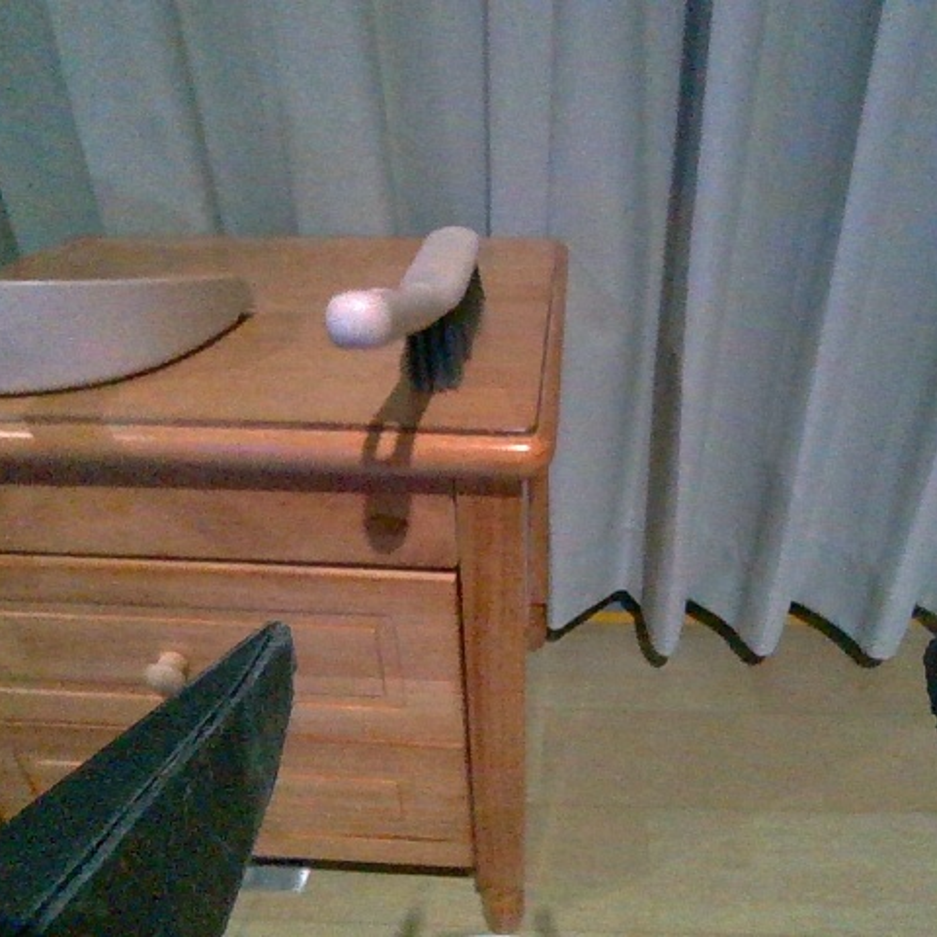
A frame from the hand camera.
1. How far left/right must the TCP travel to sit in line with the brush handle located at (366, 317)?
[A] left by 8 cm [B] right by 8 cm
A
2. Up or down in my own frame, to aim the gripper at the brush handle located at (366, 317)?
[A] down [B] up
A
